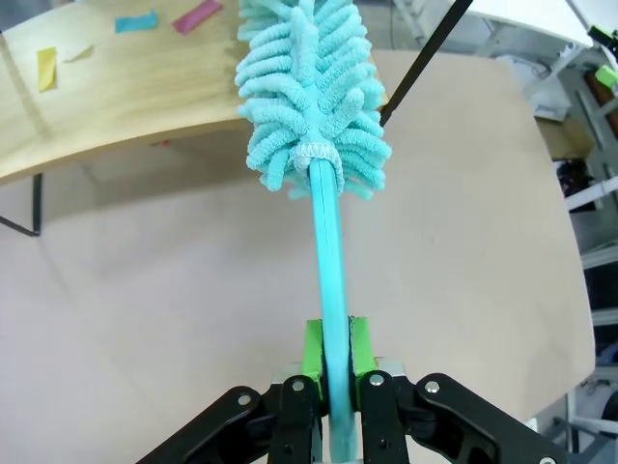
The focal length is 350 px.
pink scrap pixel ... <198, 14>
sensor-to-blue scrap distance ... 0.25 meters
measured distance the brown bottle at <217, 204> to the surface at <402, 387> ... Brown bottle not found
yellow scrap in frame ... Yes
